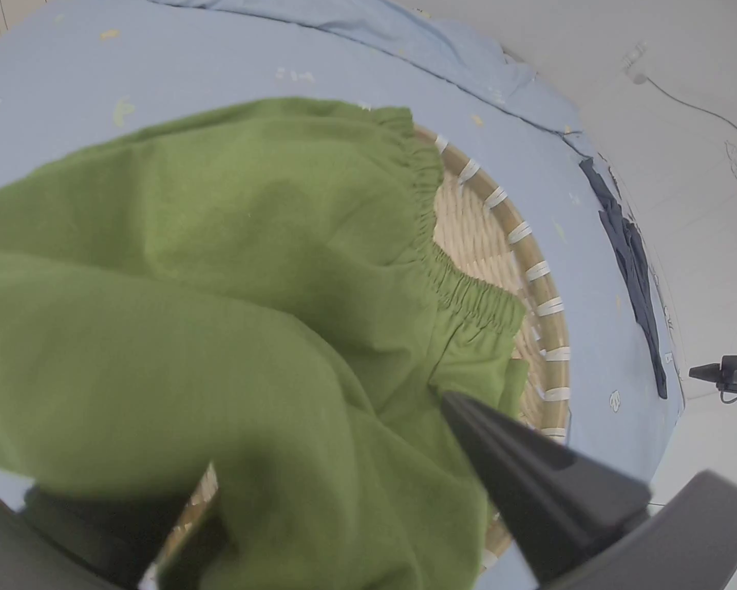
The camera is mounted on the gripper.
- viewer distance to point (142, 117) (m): 0.153
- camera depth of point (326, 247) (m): 0.107
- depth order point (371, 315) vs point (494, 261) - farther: point (494, 261)
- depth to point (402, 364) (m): 0.141
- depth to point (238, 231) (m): 0.095
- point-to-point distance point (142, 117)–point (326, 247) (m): 0.233
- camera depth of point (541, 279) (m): 0.169
